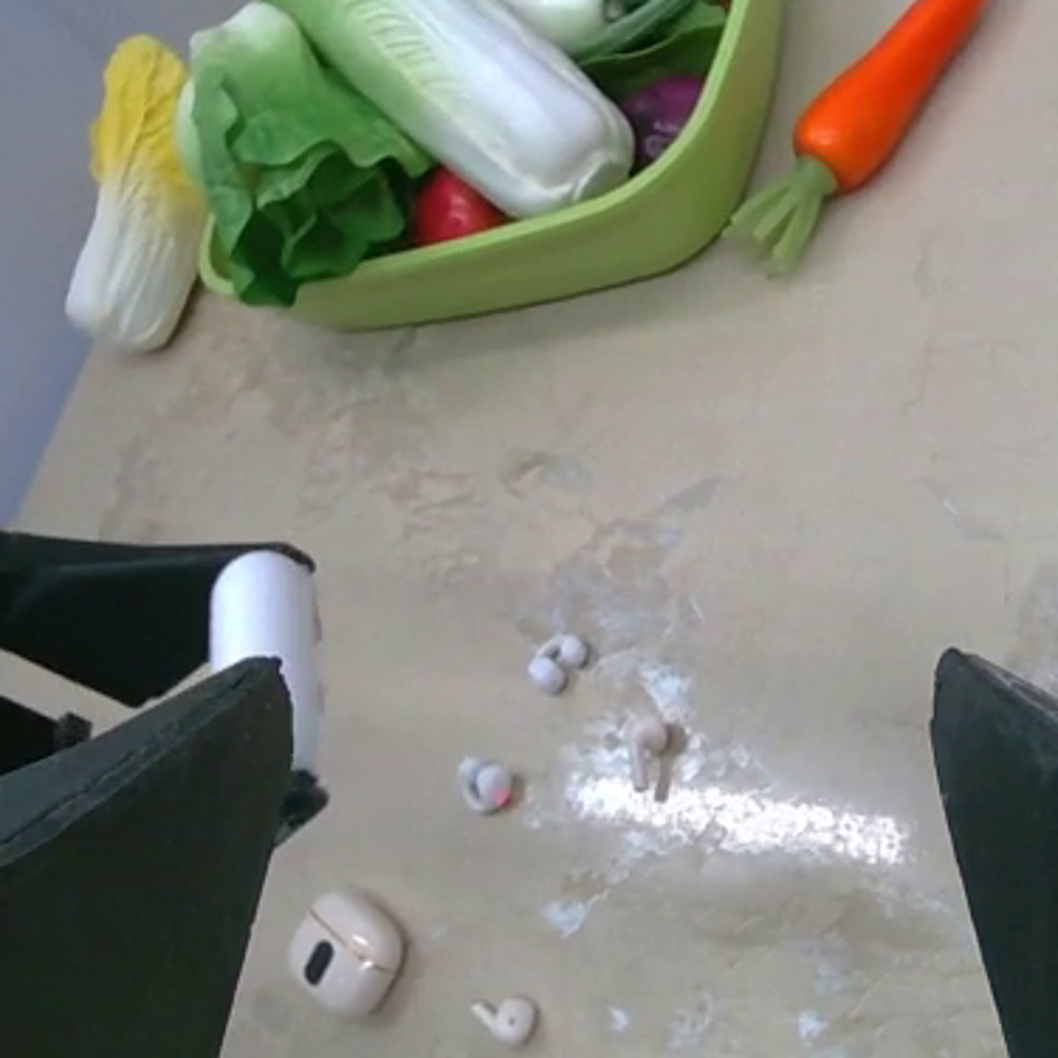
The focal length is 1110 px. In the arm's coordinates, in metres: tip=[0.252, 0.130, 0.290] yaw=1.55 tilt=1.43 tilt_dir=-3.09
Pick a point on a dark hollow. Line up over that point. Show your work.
Dark hollow: pixel (320, 960)
Spot straight below the gripper: (1048, 979)
Gap right in the picture ≈ -0.292 m
Gap up in the picture ≈ 0.029 m
Picture right, in the arm's axes = (cos(yaw), sin(yaw)) = (cos(1.55), sin(1.55)) = (0.021, 1.000)
Picture up, in the arm's axes = (-sin(yaw), cos(yaw)) = (-1.000, 0.021)
Move = gap right × picture right + gap up × picture up = -0.292 × (0.021, 1.000) + 0.029 × (-1.000, 0.021) = (-0.035, -0.291) m
New position = tip + move = (0.252, 0.130) + (-0.035, -0.291) = (0.217, -0.161) m
Length of the move = √((-0.035)² + (-0.291)²) = 0.293 m
Lined up to begin with (within 0.02 m)? 0.293 ≥ 0.02, so no
